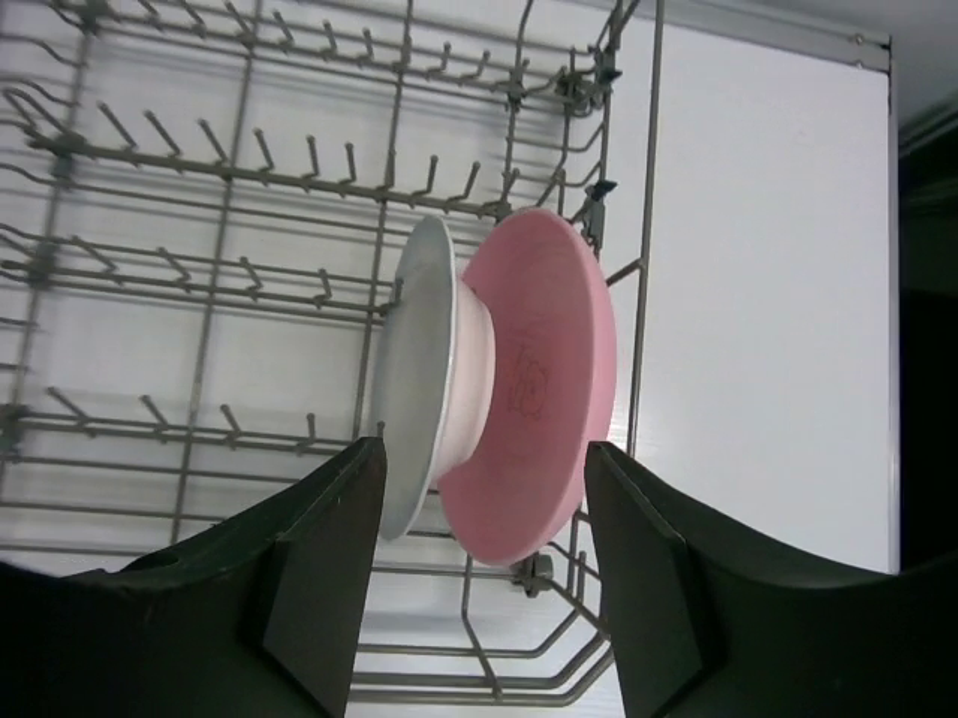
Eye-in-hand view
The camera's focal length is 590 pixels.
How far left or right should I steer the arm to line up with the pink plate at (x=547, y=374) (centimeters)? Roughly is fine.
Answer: Approximately 3cm to the right.
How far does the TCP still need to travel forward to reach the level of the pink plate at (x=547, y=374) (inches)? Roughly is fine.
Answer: Around 4in forward.
